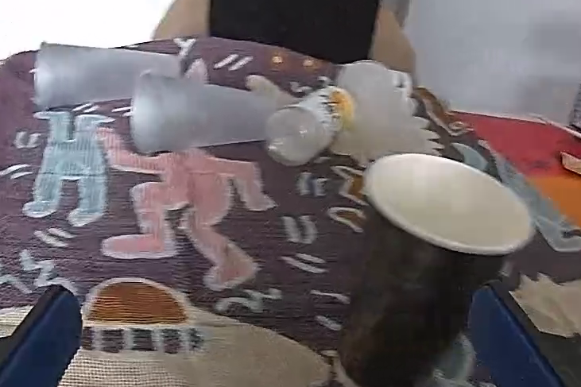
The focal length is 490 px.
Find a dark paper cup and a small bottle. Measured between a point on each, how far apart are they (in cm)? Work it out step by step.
Dark paper cup: pixel (447, 257), depth ~ 19.7 cm
Small bottle: pixel (302, 131), depth ~ 50.2 cm
Gap across the image ~ 8.0 cm
Depth gap = 50.2 - 19.7 = 30.5 cm
Total distance = sqrt(gap across the image**2 + depth gap**2) = sqrt(8.0**2 + 30.5**2) = 31.5 cm
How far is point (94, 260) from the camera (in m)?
0.338
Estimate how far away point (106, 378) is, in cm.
24.7
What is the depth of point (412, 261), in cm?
20.6
